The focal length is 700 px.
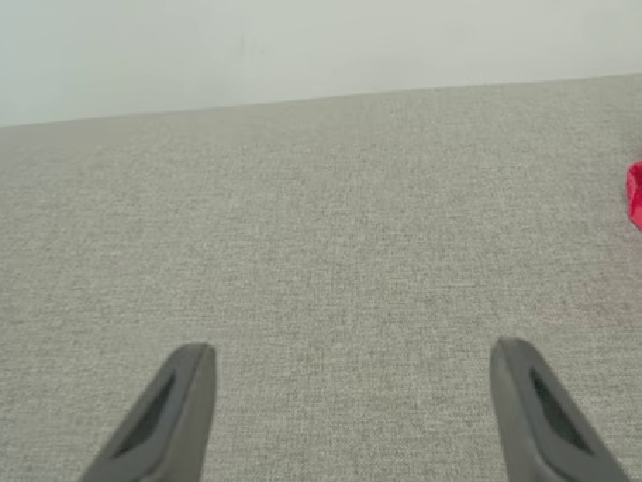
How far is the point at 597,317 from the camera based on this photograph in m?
0.234

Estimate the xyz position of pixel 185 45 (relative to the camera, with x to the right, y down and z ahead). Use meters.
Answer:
(-0.118, -0.169, 0.648)

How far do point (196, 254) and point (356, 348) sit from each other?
0.305ft

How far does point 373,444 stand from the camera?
0.667ft

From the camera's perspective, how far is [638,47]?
0.610 metres

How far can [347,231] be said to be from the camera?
0.298m

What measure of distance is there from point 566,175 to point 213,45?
41.0cm

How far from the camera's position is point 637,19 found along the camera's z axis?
0.601m

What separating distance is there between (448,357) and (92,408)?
0.120 m

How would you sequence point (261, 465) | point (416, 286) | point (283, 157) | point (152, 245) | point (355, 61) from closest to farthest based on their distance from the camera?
point (261, 465), point (416, 286), point (152, 245), point (283, 157), point (355, 61)

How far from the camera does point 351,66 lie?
25.34 inches

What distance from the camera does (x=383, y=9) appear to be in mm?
618

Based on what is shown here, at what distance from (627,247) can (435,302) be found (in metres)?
0.082

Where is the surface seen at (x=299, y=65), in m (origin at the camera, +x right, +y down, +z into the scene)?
(-0.019, -0.154, 0.647)

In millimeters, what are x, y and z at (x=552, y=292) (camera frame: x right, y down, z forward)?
(85, 18, 248)

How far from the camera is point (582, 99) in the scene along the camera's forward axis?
41.0 centimetres

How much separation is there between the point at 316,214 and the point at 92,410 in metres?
0.131

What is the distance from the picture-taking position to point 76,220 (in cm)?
33.8

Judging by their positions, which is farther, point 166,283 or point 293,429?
point 166,283

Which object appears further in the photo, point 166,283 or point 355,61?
point 355,61

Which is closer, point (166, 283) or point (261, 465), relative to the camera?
point (261, 465)

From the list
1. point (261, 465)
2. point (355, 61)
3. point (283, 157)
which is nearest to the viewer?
point (261, 465)

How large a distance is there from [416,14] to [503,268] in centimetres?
40.8
